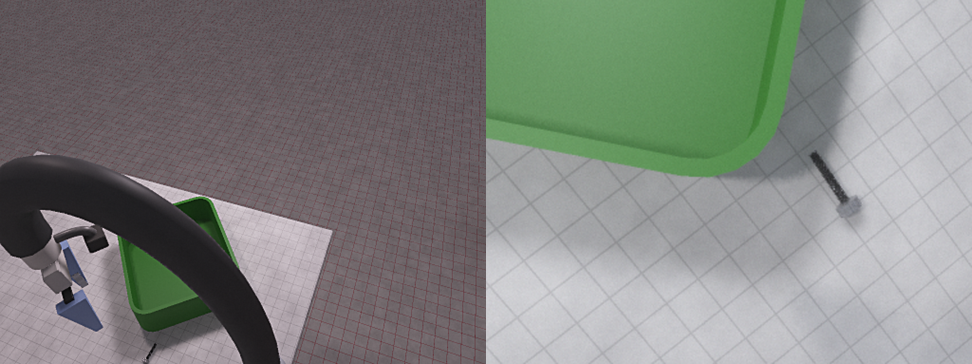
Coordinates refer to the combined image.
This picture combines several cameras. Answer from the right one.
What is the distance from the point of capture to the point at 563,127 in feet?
0.920

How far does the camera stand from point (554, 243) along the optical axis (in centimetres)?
28.4

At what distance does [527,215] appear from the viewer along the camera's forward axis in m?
0.284

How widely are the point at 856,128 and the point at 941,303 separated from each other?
0.381 ft

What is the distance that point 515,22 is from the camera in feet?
0.916

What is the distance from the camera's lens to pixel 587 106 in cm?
28.1

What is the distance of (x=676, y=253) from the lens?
0.286 meters

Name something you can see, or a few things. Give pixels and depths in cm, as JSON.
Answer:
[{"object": "bolt", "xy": [836, 187], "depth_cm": 27.9}]

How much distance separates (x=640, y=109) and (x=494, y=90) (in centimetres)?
7.4

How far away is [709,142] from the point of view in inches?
11.13

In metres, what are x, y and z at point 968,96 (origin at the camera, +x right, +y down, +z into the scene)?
(0.141, -0.050, 0.290)

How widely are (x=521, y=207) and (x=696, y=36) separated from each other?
0.428 ft

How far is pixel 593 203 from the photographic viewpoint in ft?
0.933

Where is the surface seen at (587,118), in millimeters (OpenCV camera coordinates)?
(-74, -33, 281)
